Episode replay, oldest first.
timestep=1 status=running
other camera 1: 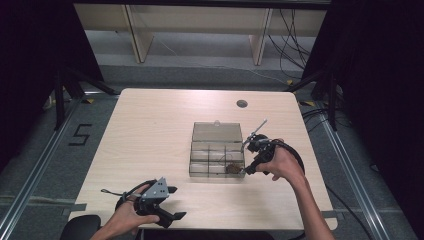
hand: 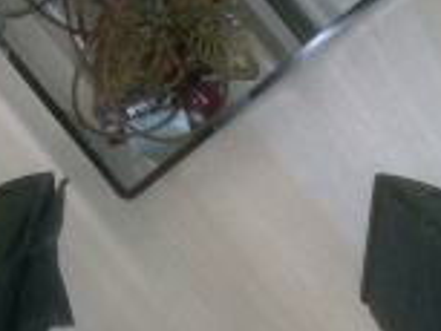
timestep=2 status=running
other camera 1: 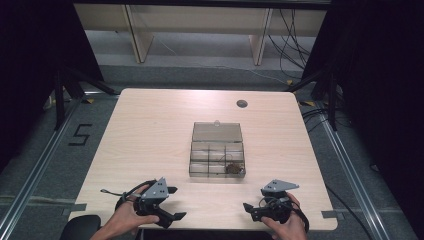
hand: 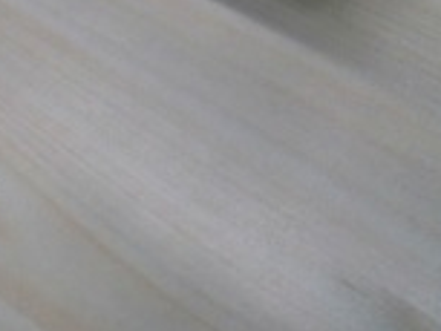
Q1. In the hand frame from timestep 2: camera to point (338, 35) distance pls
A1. approximately 152 millimeters

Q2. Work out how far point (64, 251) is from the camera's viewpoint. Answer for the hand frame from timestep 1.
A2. approximately 179 millimeters

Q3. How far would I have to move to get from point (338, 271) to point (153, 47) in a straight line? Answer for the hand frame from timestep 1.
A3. approximately 82 millimeters

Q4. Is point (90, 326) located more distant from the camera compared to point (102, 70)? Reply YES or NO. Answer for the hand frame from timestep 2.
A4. NO

